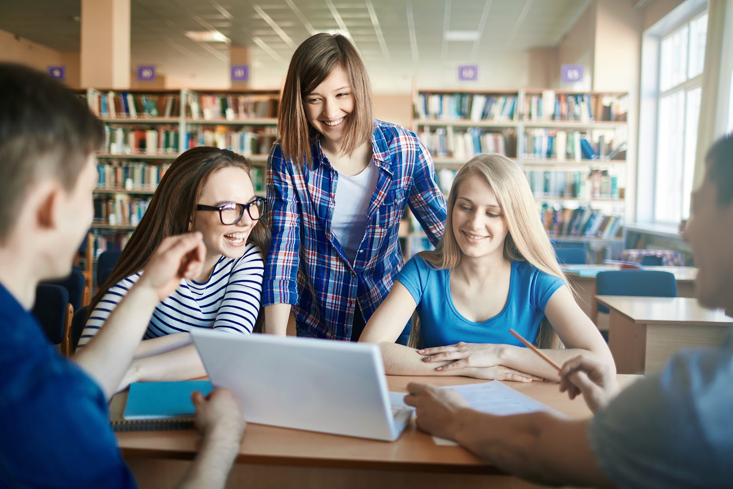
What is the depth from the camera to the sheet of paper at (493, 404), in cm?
119.0
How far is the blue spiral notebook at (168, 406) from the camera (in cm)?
110.9
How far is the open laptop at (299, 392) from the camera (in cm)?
94.4
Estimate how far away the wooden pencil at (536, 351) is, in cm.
116.8
